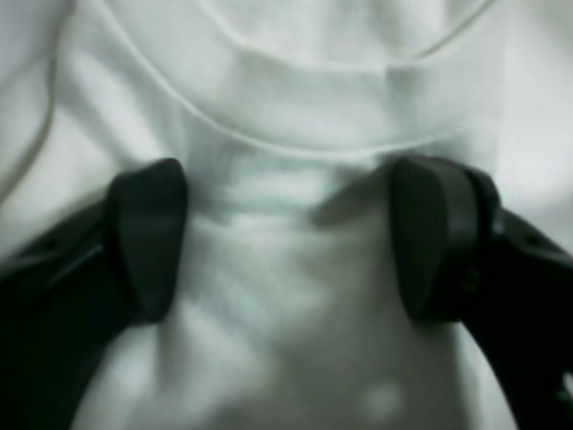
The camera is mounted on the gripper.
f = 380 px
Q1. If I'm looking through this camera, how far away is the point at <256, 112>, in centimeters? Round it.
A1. It's roughly 11 centimeters from the lens.

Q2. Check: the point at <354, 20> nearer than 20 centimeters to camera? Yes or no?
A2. yes

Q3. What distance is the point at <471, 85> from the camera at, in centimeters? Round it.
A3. The camera is 11 centimeters from the point at <471, 85>.

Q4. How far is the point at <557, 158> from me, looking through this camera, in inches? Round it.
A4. Somewhere near 5 inches.

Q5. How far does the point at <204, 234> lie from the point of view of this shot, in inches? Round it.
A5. It's about 4 inches away.

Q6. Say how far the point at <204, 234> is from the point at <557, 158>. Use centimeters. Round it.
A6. I get 12 centimeters.

